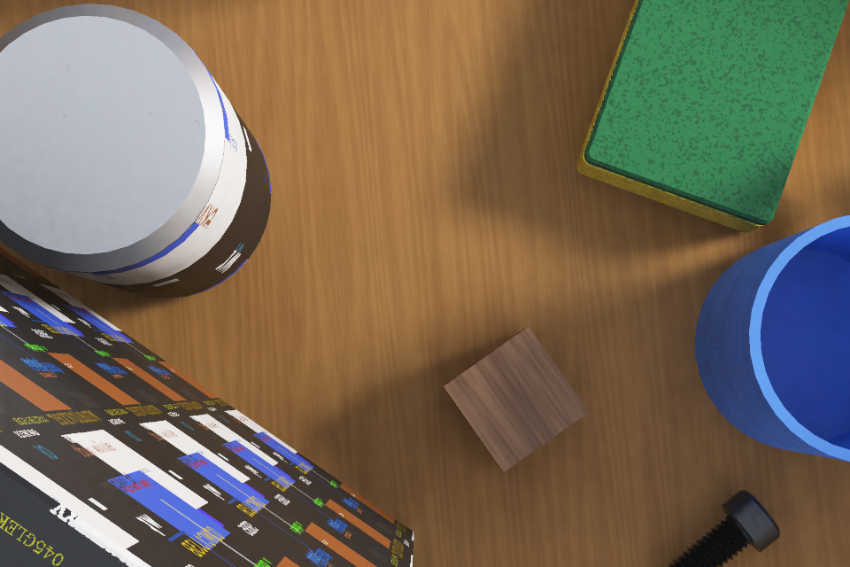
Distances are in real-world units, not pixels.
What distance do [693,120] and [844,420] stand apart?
0.108 meters

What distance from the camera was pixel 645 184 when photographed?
462mm

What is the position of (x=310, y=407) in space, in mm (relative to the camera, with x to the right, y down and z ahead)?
(-37, 39, 479)

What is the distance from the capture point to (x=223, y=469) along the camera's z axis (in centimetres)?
33.1

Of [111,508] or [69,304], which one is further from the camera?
[69,304]

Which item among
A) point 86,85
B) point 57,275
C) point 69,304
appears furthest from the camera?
point 57,275

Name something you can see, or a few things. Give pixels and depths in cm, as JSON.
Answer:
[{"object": "can", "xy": [124, 155], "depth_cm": 36.2}]

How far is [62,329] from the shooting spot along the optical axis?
1.257ft

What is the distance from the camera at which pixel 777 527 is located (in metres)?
0.461

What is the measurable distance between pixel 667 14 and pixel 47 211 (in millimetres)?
202

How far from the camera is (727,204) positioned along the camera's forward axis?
45.4 cm

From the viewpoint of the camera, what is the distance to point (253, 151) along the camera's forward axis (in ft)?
1.430

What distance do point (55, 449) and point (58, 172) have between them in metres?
0.142

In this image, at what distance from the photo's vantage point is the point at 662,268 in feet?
1.583

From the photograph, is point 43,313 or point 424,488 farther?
point 424,488

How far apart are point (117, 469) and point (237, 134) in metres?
0.162

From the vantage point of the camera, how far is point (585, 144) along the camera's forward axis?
1.537 ft

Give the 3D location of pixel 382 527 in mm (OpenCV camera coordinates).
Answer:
(-12, 70, 430)
